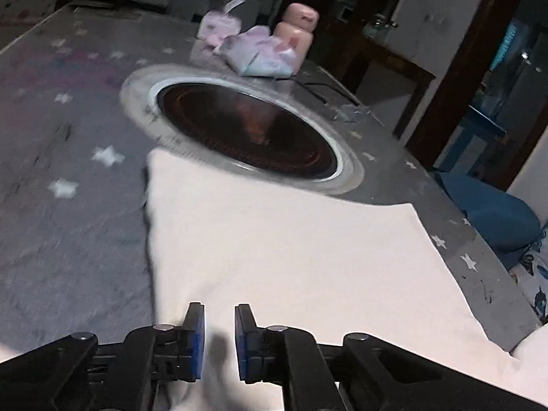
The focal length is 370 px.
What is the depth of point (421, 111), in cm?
222.3
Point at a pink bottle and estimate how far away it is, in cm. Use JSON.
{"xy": [301, 20], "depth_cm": 64.9}
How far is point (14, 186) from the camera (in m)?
0.23
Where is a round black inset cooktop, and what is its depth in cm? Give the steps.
Location: (251, 131)
Endpoints: (158, 95), (337, 163)
Apparent size = √((337 - 158)² + (163 - 95)²) = 191 px
True size ≈ 23.7 cm
Depth = focal length × true size / apparent size = 370 × 23.7 / 191 = 45.9 cm
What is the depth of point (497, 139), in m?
2.71
